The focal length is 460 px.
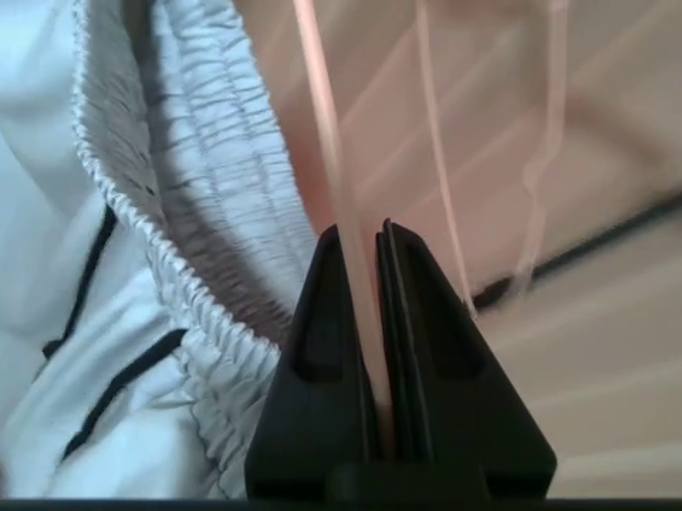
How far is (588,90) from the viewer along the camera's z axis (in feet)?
1.817

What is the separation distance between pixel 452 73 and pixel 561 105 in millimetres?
143

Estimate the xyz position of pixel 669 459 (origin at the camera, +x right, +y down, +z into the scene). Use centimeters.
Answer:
(64.7, 40.1, 90.1)

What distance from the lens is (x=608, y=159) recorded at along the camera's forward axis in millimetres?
614

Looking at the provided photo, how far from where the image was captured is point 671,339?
825mm

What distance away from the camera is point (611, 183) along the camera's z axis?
0.631m

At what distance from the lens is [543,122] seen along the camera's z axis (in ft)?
1.956

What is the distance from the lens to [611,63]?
0.525 metres

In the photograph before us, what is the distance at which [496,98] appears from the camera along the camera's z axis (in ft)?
1.951

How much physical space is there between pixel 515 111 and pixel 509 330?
1.715 feet

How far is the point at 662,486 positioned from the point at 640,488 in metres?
0.046

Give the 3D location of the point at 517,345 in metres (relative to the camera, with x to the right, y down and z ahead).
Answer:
(0.383, 0.196, 0.999)

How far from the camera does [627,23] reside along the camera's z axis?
0.492m

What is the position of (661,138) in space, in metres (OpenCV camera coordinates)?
(0.397, -0.145, 0.570)

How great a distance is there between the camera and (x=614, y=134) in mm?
585
